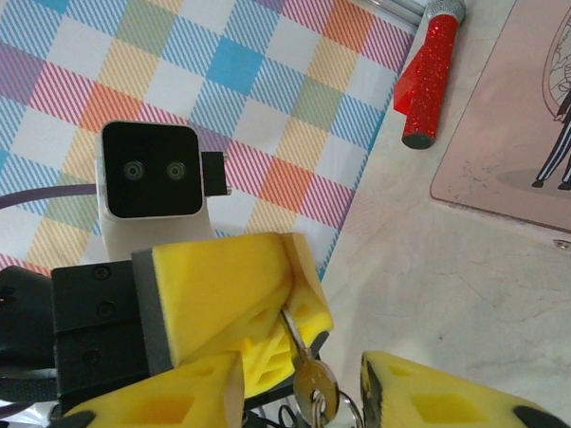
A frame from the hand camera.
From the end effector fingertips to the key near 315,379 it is 0.9 centimetres.
